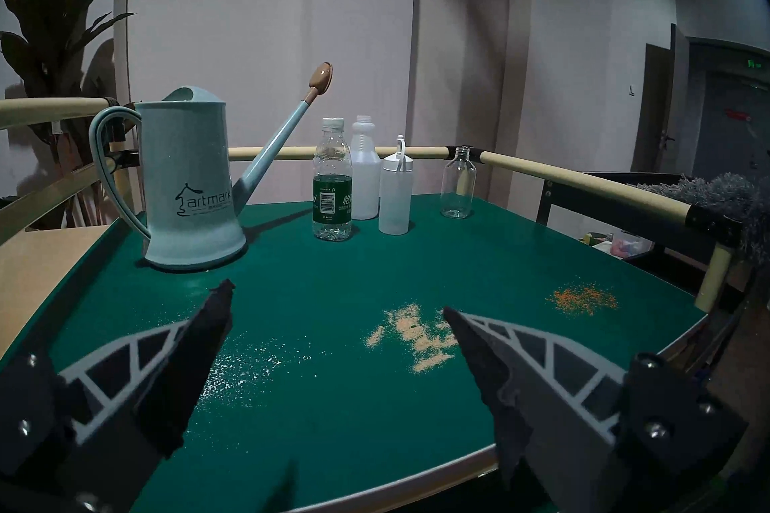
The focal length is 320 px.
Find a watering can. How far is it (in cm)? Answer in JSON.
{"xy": [192, 229], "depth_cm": 39.6}
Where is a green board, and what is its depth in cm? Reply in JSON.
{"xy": [341, 390], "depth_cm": 23.8}
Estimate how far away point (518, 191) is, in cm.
202.4
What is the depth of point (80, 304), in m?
0.316
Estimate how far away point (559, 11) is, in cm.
175.7
